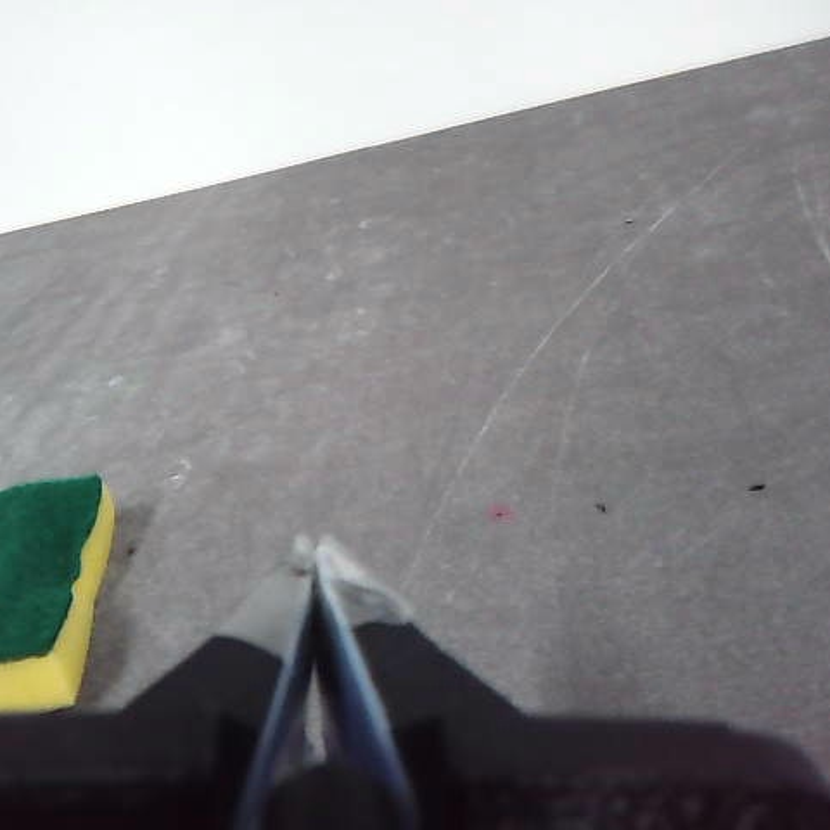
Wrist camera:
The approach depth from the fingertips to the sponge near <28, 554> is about 0.149 meters.
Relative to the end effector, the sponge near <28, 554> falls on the left.
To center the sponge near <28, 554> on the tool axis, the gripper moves 0.111 meters left and 0.089 meters down.
